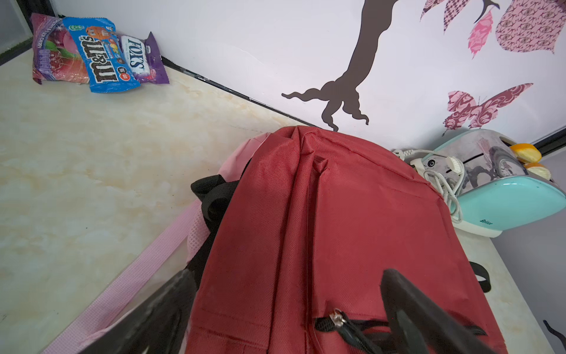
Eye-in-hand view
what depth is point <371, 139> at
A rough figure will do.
Around 587 mm.

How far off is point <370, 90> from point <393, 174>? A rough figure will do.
Straight line: 264 mm.

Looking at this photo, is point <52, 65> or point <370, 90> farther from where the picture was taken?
Point <370, 90> sits farther back.

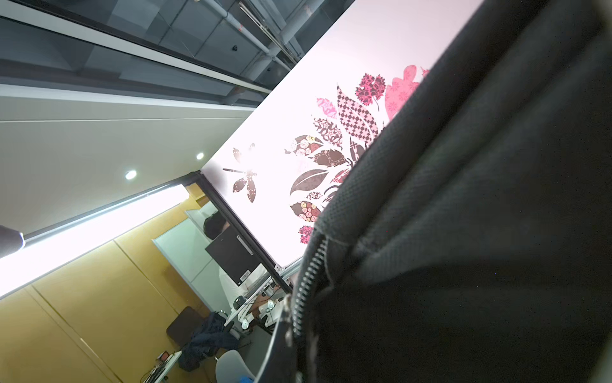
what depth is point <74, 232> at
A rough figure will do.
Around 423 mm.

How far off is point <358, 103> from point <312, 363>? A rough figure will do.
Straight line: 676 mm.

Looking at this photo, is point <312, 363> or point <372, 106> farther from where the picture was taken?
Point <372, 106> sits farther back.

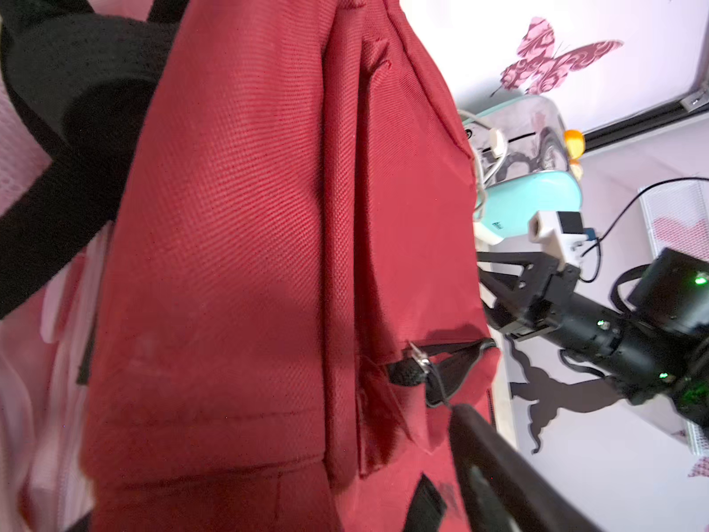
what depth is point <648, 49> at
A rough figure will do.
Around 523 mm.

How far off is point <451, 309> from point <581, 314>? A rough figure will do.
Straight line: 162 mm.

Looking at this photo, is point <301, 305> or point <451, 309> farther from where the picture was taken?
Point <451, 309> sits farther back.

